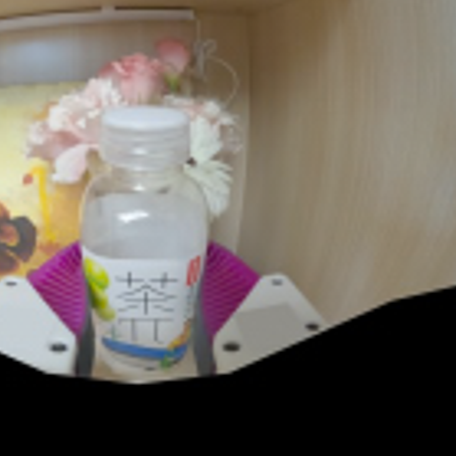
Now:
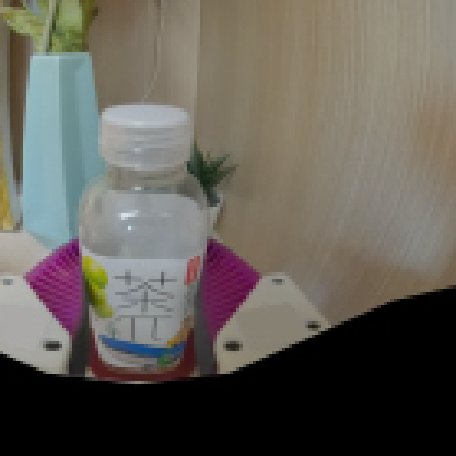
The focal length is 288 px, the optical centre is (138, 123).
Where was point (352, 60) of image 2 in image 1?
[343, 275]
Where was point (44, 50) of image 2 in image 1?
hidden
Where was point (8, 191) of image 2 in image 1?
hidden
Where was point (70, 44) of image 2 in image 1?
hidden
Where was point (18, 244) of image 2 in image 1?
hidden
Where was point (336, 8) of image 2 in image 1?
[343, 244]
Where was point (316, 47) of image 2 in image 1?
[327, 257]
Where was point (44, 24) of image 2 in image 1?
hidden
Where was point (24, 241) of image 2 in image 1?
hidden
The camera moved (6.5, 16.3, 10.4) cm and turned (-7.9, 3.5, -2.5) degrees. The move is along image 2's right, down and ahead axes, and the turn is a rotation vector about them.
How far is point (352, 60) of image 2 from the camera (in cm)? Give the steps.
Match in image 1: (343, 275)
Lens distortion: too large to triangulate
Estimated depth ≈ 12.1 cm
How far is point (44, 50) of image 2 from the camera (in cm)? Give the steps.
Match in image 1: hidden, so can't triangulate
Estimated depth ≈ 22.0 cm
